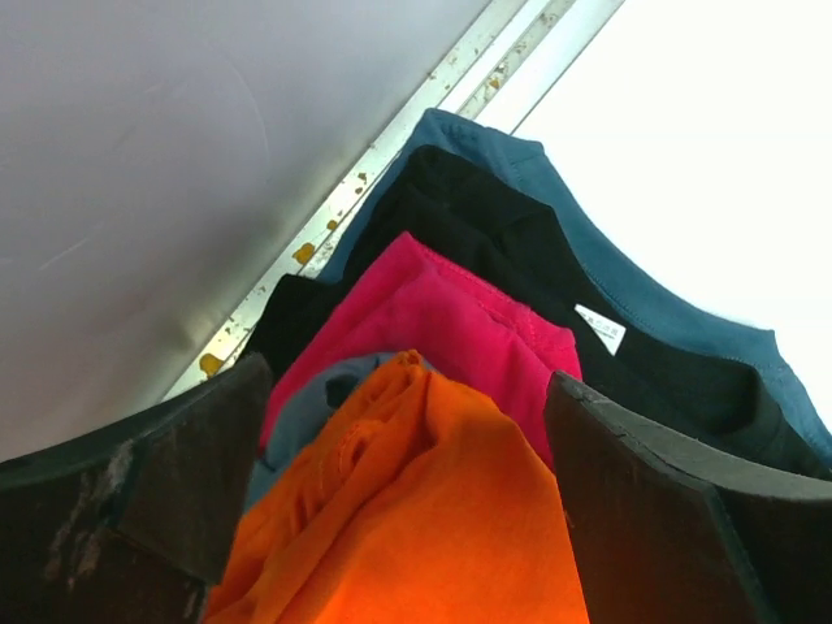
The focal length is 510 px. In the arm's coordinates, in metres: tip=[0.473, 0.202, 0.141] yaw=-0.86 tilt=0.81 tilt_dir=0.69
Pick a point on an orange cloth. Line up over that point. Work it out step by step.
Orange cloth: pixel (417, 514)
Spot straight below the gripper: (397, 382)
Offset right in the image ≈ 0.006 m
Offset up in the image ≈ -0.031 m
Image right, in the arm's axes = (cos(yaw), sin(yaw)) = (cos(-0.86), sin(-0.86)) = (0.652, -0.758)
Image up, in the arm's axes = (-sin(yaw), cos(yaw)) = (0.758, 0.652)
Move = offset right × image right + offset up × image up = 0.006 × (0.652, -0.758) + (-0.031) × (0.758, 0.652) = (-0.020, -0.025) m
New position = tip + move = (0.473, 0.202) + (-0.020, -0.025) = (0.453, 0.177) m
Distance to move = √((-0.020)² + (-0.025)²) = 0.032 m
Lined up before the move (within 0.02 m)? 0.032 ≥ 0.02, so no
